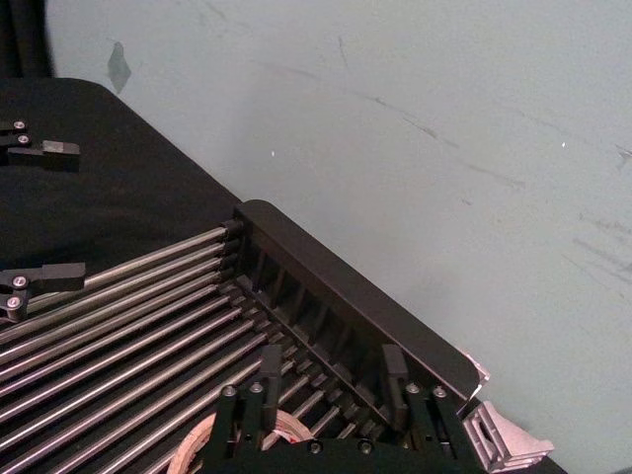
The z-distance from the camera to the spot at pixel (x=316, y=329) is 298 mm.
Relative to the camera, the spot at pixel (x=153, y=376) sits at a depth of 263 mm.
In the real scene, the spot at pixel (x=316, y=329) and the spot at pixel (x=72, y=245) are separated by 244 mm, point to point.
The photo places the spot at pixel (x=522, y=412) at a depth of 322 mm.
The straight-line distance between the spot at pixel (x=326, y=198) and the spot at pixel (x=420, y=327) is 182 mm.
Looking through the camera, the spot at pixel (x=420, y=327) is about 259 mm away.
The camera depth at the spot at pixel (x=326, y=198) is 398 mm.
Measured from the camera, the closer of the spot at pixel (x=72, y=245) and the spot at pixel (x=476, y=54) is the spot at pixel (x=476, y=54).
